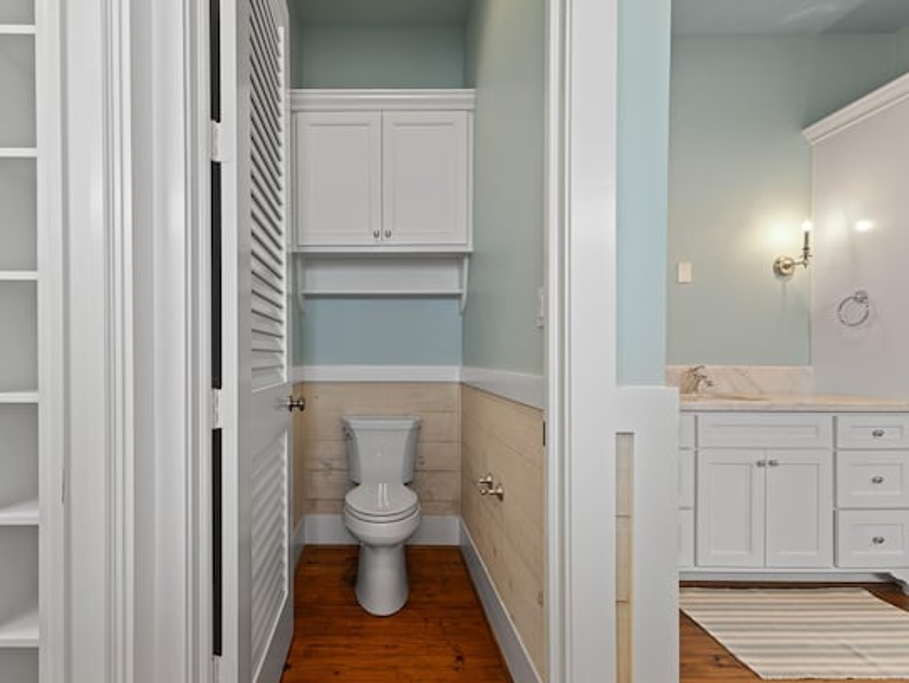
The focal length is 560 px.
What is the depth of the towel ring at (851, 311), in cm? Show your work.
Opposite edges: (854, 291), (854, 327)
Actual size ≈ 18.5 cm
Size in the image = 327 - 291 = 36 px
Depth = focal length · actual size / size in the image = 560 · 18.5 / 36 = 287.8 cm
